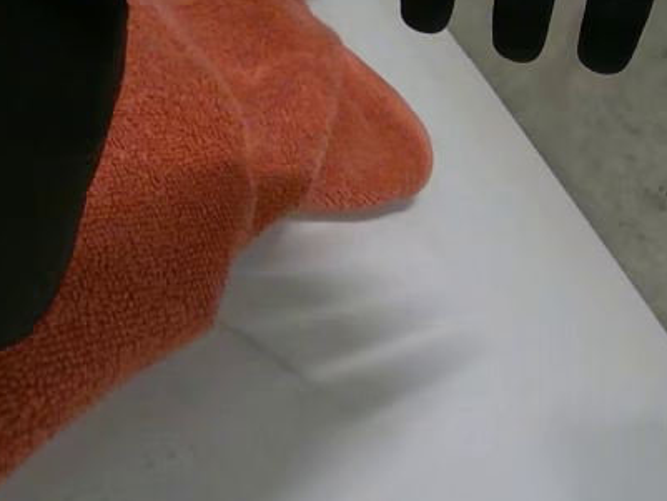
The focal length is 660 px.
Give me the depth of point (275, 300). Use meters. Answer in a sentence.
From where the picture was taken, point (275, 300) is about 0.241 meters away.

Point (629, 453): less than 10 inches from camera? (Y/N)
N

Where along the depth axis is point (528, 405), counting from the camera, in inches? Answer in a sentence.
Point (528, 405) appears at a camera distance of 12.5 inches.

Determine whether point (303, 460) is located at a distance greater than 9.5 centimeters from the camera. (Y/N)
Y

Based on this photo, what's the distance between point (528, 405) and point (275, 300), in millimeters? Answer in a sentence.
Taking depth into account, point (528, 405) and point (275, 300) are 152 millimeters apart.

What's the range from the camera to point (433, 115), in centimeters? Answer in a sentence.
Point (433, 115) appears at a camera distance of 49.4 centimeters.

